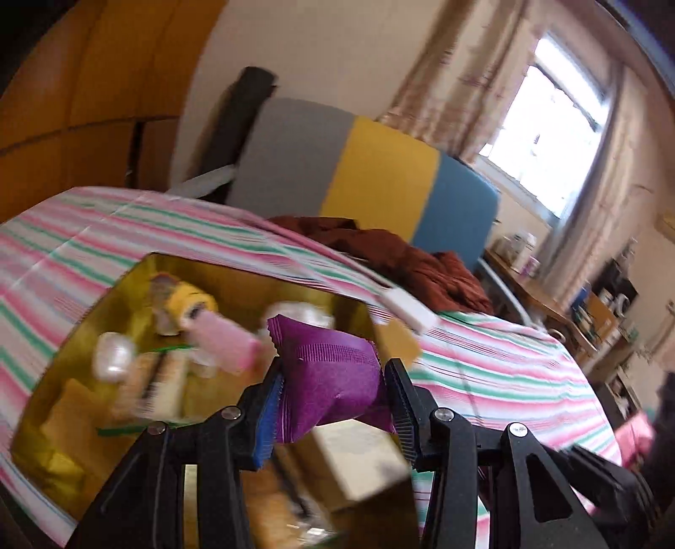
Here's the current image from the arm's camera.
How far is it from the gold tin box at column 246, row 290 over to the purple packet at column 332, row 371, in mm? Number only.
219
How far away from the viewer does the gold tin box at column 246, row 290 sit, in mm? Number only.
290
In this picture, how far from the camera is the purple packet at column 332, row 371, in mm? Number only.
100
